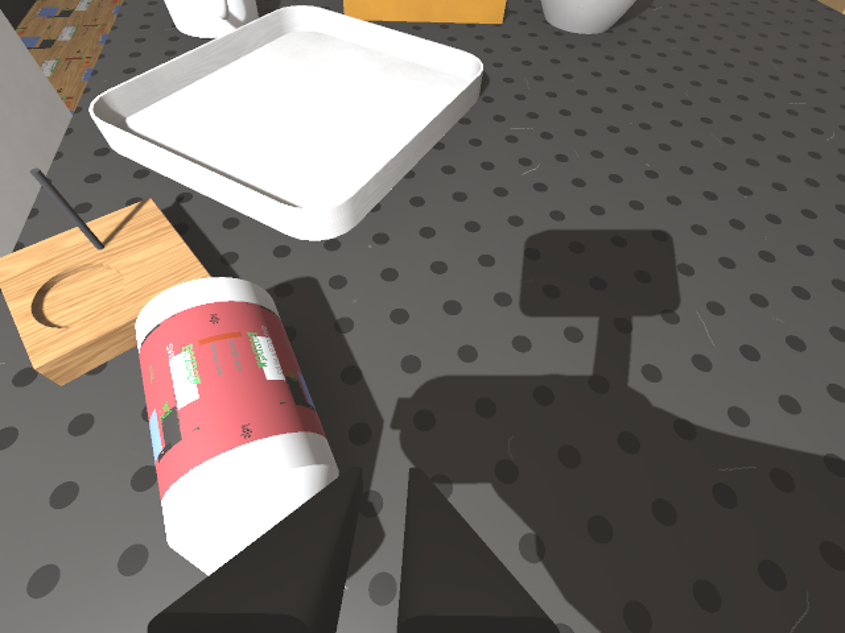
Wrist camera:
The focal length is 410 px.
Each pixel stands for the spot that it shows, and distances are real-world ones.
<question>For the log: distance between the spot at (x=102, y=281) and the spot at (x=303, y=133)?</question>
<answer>Roughly 19.4 cm</answer>
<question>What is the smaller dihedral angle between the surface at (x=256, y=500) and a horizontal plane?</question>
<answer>Roughly 35°</answer>
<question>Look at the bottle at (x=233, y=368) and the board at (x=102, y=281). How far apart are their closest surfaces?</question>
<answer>Roughly 3.1 cm</answer>
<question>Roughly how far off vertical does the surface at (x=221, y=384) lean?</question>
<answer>Roughly 84°</answer>
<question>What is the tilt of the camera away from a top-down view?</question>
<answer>Roughly 35°</answer>
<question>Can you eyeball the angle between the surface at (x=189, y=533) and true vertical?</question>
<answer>Roughly 39°</answer>
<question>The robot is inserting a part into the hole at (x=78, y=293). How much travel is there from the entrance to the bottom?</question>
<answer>Roughly 0.5 cm</answer>
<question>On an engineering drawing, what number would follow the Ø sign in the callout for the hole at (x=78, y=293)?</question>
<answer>Roughly 4.5 cm</answer>
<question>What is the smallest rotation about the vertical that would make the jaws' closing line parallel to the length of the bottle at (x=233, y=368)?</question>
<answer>Roughly 62°</answer>
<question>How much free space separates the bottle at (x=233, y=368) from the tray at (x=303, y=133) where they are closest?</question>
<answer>Roughly 7.5 cm</answer>
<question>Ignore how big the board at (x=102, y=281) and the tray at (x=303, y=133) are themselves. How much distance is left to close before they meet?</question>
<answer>Roughly 3.3 cm</answer>
